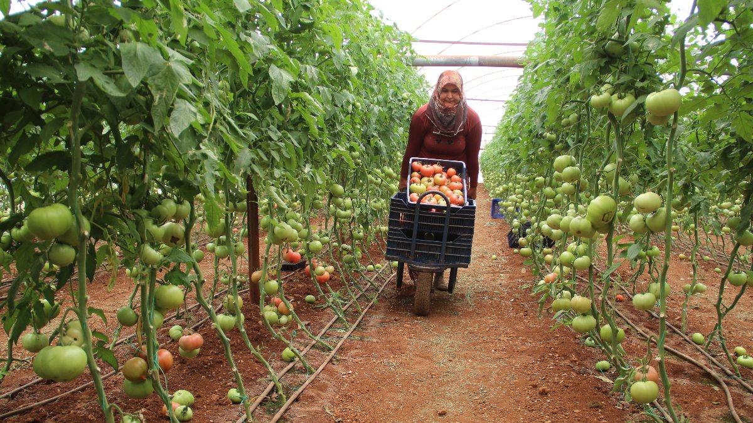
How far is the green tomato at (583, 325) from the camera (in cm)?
243.4
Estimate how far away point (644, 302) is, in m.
1.900
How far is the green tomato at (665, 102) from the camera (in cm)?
157.2
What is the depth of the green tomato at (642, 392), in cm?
181.1
